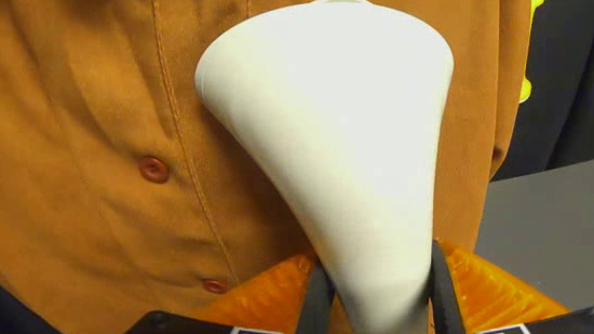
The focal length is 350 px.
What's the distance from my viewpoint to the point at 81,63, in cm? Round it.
14 cm
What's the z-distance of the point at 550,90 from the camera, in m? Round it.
0.71 m
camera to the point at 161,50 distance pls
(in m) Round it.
0.14 m
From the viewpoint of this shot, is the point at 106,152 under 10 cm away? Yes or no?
no
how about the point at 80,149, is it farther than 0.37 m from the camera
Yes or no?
no
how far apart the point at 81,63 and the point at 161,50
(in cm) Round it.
5 cm
